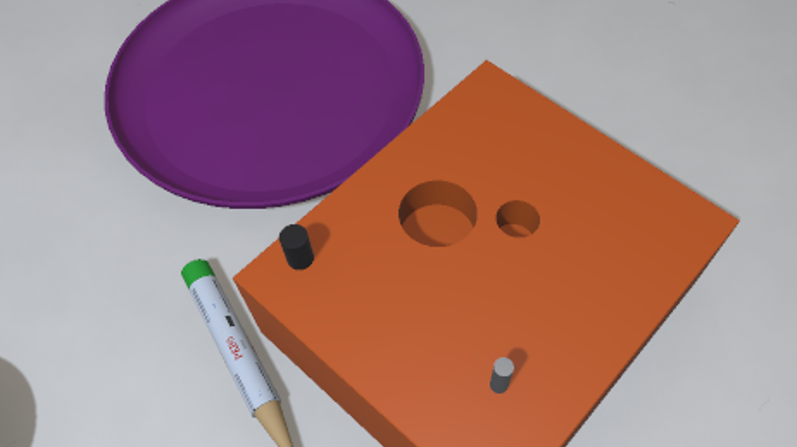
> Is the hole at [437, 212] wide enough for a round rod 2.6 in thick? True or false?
false
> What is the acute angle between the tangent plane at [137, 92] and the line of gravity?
69°
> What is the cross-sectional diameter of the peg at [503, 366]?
0.3 in
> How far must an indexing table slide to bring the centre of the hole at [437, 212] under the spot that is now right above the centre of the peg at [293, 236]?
2.5 in
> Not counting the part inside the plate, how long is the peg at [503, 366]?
0.8 in
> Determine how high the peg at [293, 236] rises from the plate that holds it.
0.7 in
